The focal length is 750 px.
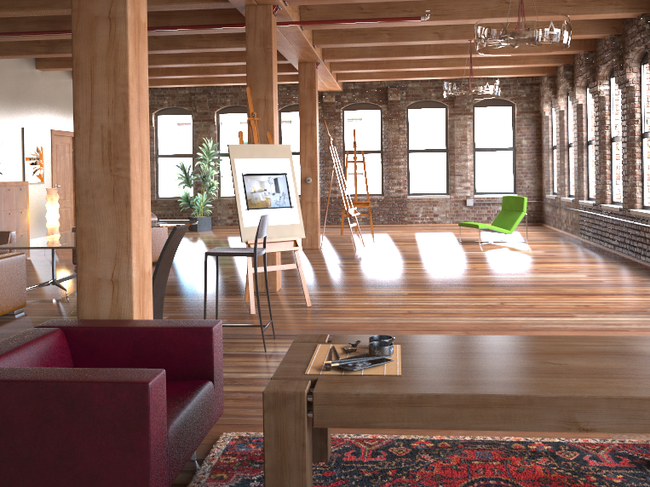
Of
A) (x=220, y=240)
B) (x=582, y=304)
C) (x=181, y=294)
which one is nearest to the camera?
(x=582, y=304)

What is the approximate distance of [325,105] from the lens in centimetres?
1690

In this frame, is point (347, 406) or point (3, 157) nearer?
point (347, 406)

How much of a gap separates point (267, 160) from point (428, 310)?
2.08 meters

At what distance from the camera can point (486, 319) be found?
654 cm

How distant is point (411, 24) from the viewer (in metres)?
9.32

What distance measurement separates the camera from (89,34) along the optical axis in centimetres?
362

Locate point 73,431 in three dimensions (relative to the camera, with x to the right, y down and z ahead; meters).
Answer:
(-0.86, 0.64, 2.63)

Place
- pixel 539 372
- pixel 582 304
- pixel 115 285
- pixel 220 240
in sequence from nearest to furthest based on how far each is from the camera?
pixel 539 372 → pixel 115 285 → pixel 582 304 → pixel 220 240

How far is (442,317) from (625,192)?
528 cm

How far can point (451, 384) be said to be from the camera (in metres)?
2.67

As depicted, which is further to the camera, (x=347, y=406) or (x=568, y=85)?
(x=568, y=85)

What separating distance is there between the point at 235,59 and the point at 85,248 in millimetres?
9147

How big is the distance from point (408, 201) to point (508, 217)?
13.9 feet

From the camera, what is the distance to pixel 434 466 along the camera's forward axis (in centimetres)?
333

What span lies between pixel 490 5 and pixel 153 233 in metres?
5.46

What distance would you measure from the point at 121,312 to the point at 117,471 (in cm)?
123

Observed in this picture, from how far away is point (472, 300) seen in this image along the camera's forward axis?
7452 mm

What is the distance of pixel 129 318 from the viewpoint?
12.3ft

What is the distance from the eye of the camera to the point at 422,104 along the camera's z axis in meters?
17.0

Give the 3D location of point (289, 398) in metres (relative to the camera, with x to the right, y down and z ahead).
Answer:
(-0.12, 0.52, 2.61)

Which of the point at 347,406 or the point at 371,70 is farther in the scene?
the point at 371,70

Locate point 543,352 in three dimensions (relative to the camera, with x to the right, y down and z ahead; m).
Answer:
(0.88, 0.43, 3.10)
